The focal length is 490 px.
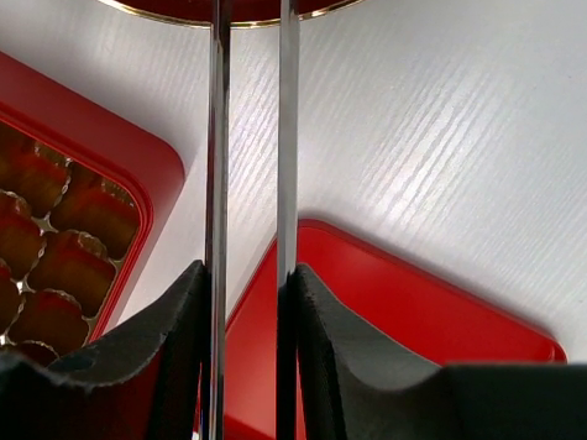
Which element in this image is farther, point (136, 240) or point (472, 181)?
point (472, 181)

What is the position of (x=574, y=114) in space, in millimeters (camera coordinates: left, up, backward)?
(-133, 50, -237)

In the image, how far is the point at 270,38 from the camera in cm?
23.3

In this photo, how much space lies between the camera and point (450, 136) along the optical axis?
0.25 m

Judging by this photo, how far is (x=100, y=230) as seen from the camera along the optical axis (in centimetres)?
25.0

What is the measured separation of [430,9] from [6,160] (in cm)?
22.1

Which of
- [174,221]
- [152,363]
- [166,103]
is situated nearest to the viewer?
[152,363]

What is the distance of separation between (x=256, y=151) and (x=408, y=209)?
8.7 cm

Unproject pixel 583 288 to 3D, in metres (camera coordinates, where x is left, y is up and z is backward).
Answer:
(-0.159, -0.038, -0.276)

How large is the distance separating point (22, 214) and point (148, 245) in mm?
93

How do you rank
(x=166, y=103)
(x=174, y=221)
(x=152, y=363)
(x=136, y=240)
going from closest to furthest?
(x=152, y=363) → (x=136, y=240) → (x=166, y=103) → (x=174, y=221)

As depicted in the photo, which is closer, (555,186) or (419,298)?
(555,186)

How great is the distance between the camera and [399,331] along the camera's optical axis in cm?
29.5

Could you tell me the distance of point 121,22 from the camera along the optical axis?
0.768ft

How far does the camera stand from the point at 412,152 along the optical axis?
25.1 centimetres

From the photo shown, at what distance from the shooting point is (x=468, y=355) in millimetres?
300

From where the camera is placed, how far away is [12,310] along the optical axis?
0.28 m

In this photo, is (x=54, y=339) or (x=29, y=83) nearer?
(x=29, y=83)

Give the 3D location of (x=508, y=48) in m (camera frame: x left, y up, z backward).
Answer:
(-0.099, 0.079, -0.227)

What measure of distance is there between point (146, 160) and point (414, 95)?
0.14m

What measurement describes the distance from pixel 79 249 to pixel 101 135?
9.1cm

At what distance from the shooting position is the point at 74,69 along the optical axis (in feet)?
0.81

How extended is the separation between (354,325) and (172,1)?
182mm
